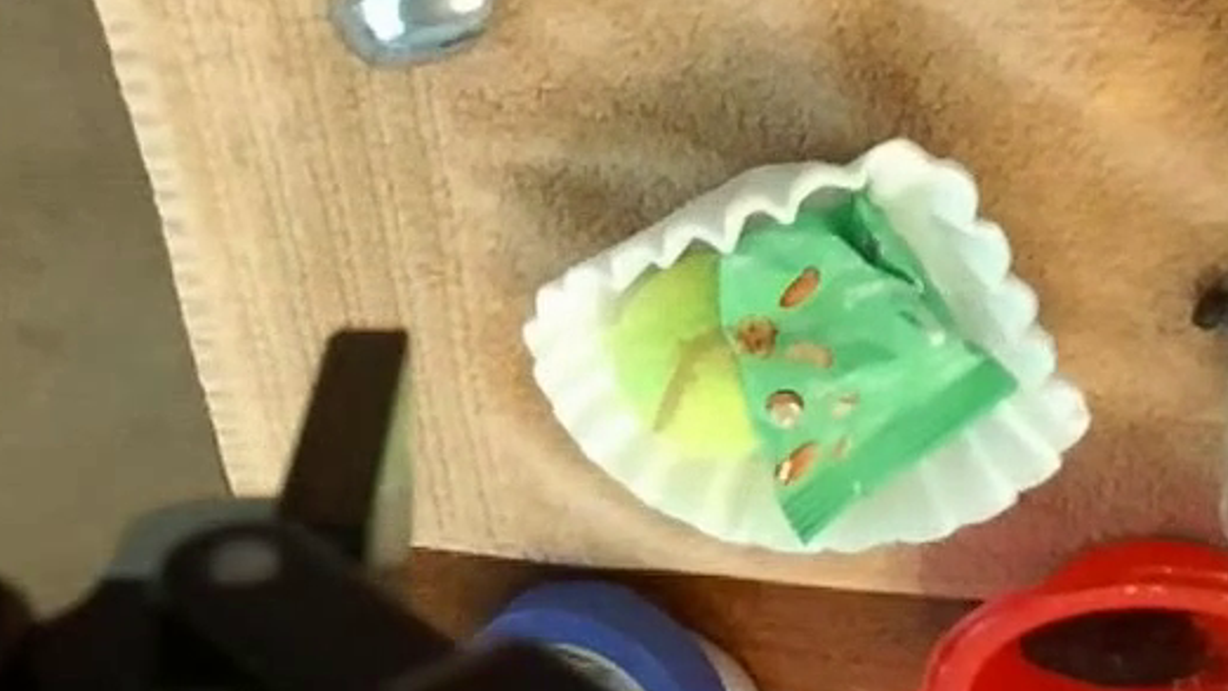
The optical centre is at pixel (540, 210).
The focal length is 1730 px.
### What is the position of the green packet expressed in the camera frame? Axes: x right, y down, z forward. Answer in centimetres.
[10.0, 5.3, 50.6]

